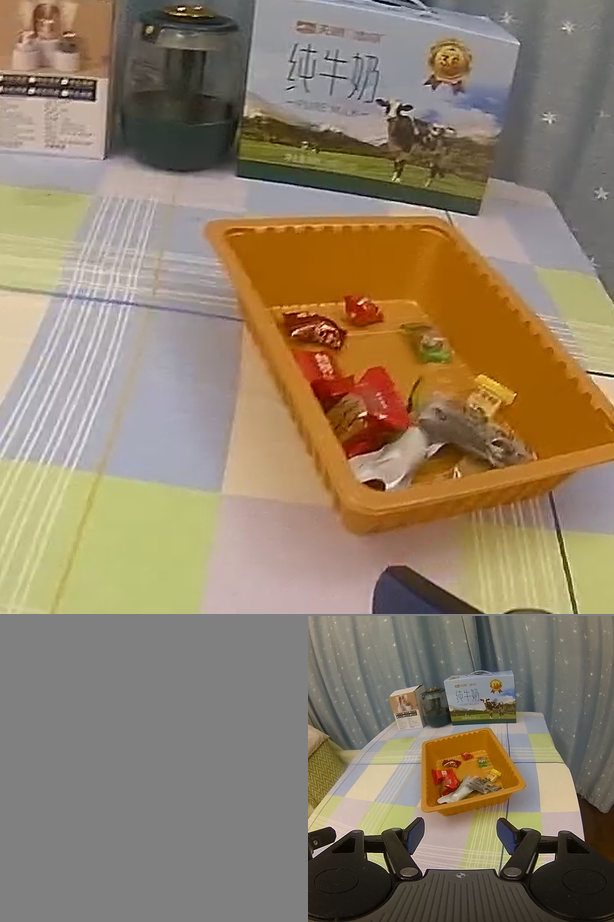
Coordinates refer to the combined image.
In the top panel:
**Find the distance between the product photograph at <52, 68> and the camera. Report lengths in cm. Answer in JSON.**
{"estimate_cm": 70.1}

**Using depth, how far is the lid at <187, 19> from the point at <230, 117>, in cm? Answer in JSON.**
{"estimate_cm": 11.2}

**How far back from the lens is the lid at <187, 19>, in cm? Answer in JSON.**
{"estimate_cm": 70.1}

